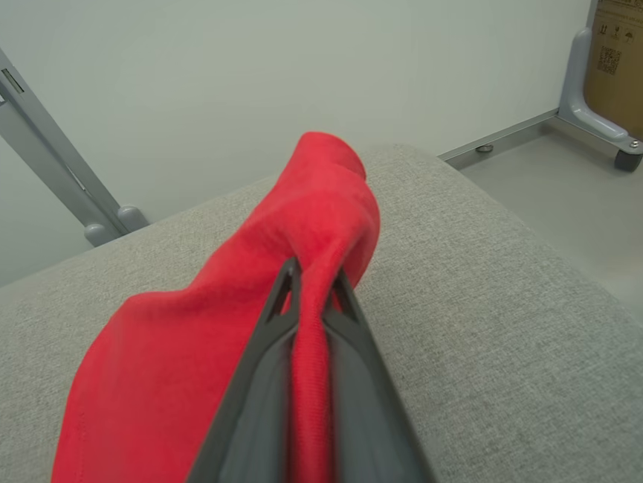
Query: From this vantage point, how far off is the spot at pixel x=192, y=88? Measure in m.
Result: Depth: 0.477 m.
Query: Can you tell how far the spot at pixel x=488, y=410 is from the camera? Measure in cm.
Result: Approximately 18.0 cm.
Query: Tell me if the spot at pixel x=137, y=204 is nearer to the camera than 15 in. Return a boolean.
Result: false
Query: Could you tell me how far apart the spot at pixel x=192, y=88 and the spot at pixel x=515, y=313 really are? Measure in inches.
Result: I get 18.0 in.
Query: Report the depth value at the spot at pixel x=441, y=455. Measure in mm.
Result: 169 mm, roughly.
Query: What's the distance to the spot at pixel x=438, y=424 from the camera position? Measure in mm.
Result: The spot at pixel x=438, y=424 sits about 180 mm away.
